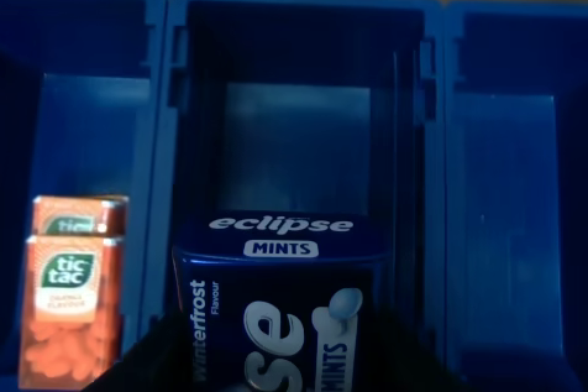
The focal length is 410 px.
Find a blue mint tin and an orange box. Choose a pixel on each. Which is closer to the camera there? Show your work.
Blue mint tin: at (282, 272), depth ≈ 6.5 cm
Orange box: at (78, 217), depth ≈ 17.7 cm
Comparison: 6.5 < 17.7
Closer to the camera: blue mint tin
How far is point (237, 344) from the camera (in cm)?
6.7
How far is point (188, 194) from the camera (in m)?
0.153
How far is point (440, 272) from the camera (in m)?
0.133
